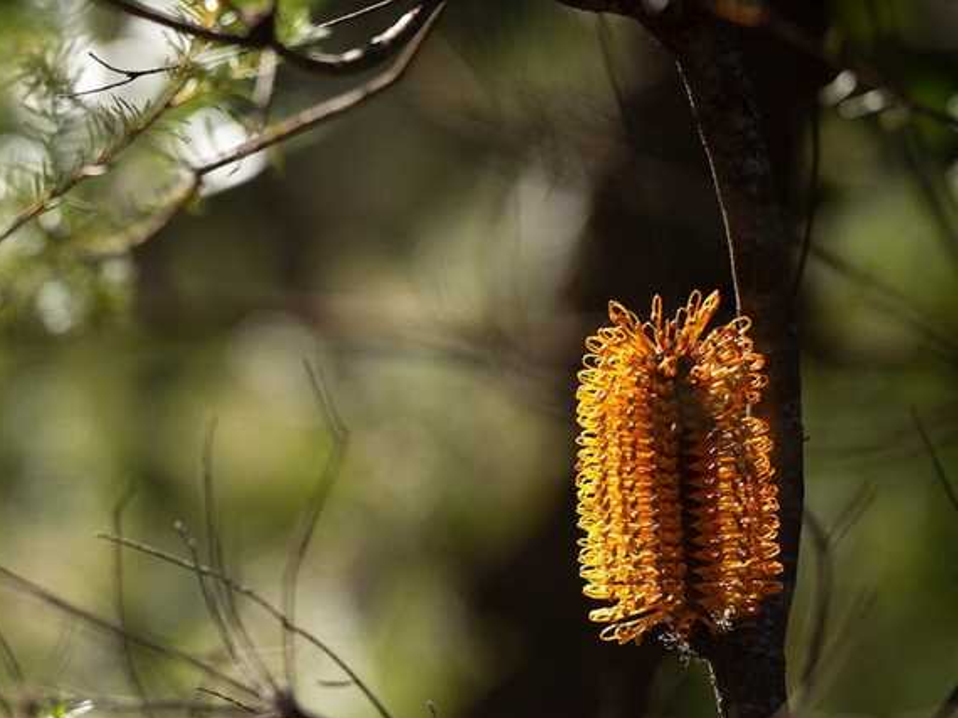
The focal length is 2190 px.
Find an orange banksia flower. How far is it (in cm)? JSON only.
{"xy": [676, 473], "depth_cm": 79.0}
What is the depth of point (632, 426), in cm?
79.4
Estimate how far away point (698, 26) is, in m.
0.83
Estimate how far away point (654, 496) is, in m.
0.79
